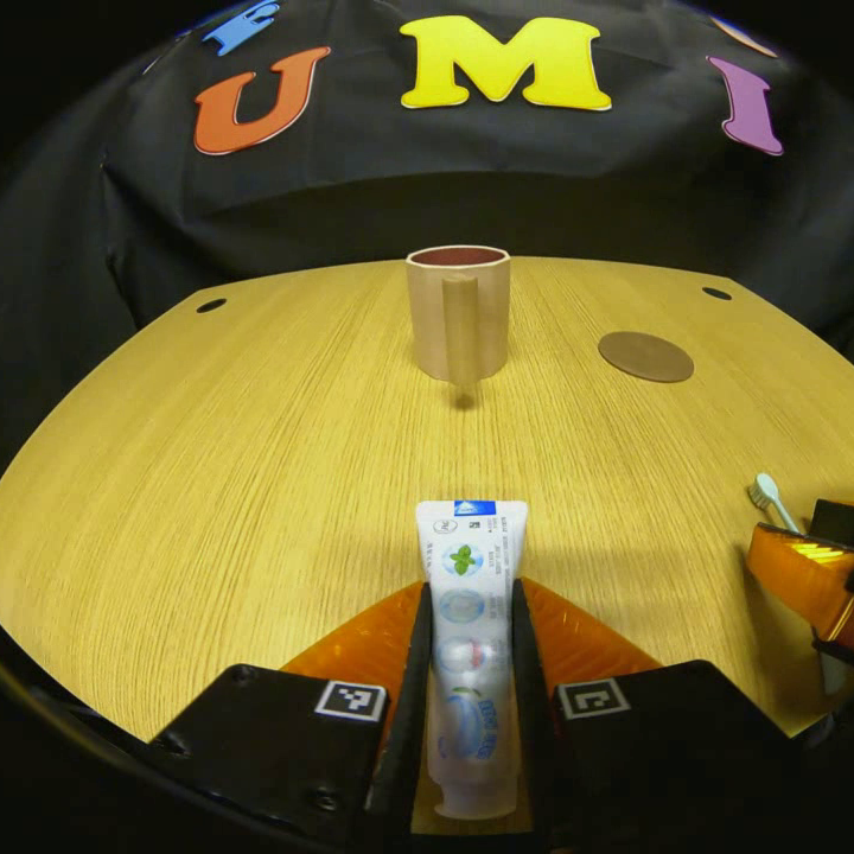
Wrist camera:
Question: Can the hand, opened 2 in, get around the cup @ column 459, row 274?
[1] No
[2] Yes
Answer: 1

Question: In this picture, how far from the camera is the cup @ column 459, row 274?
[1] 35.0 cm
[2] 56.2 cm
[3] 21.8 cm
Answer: 3

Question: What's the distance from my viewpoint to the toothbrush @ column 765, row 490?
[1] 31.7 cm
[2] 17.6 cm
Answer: 2

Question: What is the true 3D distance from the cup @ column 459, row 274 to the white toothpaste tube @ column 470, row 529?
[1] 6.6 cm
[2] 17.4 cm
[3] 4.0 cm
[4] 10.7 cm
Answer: 2

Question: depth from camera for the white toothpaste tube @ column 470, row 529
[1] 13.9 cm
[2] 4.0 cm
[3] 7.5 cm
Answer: 1

